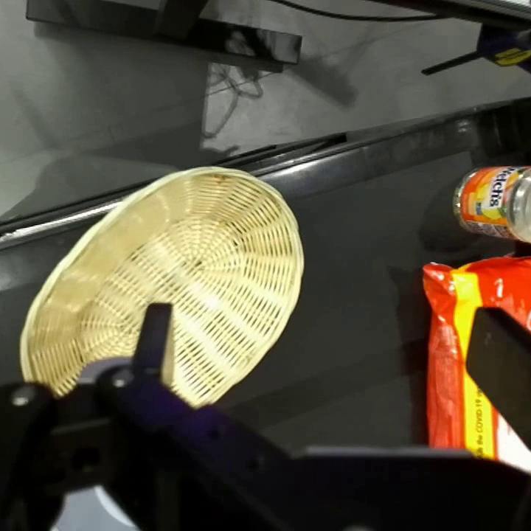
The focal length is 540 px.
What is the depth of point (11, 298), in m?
0.440
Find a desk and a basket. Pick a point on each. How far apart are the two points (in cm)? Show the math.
Desk: at (356, 281), depth ≈ 49.0 cm
Basket: at (200, 265), depth ≈ 45.6 cm
Gap in the image plane ≈ 14.0 cm
Depth gap = 49.0 − 45.6 = 3.4 cm
Distance = √(gap in the image plane² + depth gap²) = √(14.0² + 3.4²) = 14.4 cm
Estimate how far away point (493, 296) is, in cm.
45.6
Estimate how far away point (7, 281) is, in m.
0.439
